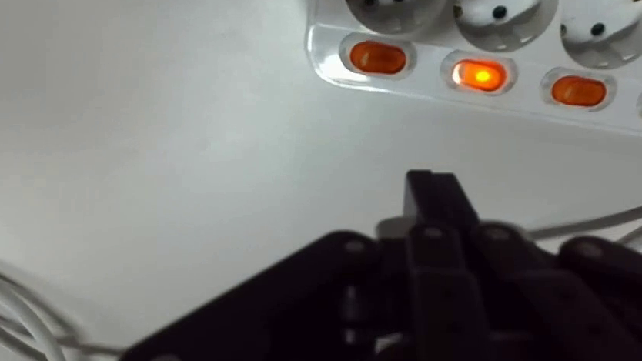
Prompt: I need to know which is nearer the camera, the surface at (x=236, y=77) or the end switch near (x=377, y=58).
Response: The end switch near (x=377, y=58)

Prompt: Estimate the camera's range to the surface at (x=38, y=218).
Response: Approximately 30.9 cm

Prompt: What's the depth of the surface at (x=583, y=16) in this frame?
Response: Approximately 22.5 cm

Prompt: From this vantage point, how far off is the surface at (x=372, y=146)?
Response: Approximately 28.9 cm

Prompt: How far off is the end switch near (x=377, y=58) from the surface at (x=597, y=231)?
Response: Approximately 18.2 cm

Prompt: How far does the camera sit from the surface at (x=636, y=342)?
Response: Approximately 8.7 cm

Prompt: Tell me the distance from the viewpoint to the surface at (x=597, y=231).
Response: Approximately 31.8 cm

